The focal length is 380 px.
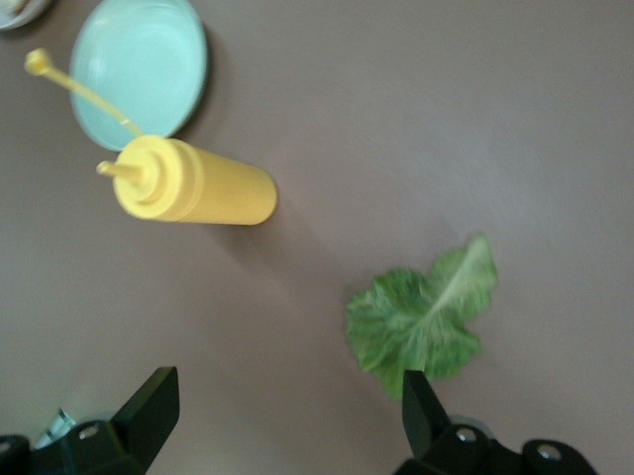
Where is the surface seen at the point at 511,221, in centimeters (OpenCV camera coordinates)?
(17.5, -1.6, 34.6)

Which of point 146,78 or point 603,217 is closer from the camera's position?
point 603,217

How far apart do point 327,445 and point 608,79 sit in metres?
0.433

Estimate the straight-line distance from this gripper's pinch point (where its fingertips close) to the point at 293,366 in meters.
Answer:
0.263

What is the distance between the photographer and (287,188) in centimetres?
41.7

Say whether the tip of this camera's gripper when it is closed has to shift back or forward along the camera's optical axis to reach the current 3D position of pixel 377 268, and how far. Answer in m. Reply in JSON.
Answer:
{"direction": "forward", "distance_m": 0.222}

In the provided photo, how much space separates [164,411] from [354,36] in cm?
38.5

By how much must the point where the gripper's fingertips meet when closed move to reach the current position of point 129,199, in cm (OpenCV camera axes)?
(-12.7, -8.9, 11.2)

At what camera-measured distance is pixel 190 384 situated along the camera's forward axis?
45.8cm

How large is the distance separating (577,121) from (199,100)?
0.392 metres

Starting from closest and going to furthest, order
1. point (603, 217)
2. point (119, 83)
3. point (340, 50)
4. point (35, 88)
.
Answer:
point (603, 217) → point (340, 50) → point (119, 83) → point (35, 88)

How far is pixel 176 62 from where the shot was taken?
0.457m

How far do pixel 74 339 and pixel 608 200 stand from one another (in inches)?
25.05

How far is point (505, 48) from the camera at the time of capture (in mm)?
348

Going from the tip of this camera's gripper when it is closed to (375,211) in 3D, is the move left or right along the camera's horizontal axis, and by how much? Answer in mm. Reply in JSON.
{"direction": "right", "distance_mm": 68}

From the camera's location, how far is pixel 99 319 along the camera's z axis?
0.505 m

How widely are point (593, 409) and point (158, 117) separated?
1.780 ft

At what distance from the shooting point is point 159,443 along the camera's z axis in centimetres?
13.4

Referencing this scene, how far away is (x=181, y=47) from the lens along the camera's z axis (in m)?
0.454

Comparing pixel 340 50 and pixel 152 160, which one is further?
pixel 340 50

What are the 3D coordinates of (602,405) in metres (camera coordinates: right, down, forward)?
(0.240, 0.141, 0.322)

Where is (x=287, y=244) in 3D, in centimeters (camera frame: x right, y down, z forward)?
(-3.4, 0.6, 41.7)

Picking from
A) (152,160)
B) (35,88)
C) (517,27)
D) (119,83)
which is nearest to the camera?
(152,160)

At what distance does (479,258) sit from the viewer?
0.342 metres

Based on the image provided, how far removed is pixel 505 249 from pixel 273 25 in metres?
0.340

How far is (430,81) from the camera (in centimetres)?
36.9

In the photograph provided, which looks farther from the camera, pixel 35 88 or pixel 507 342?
pixel 35 88
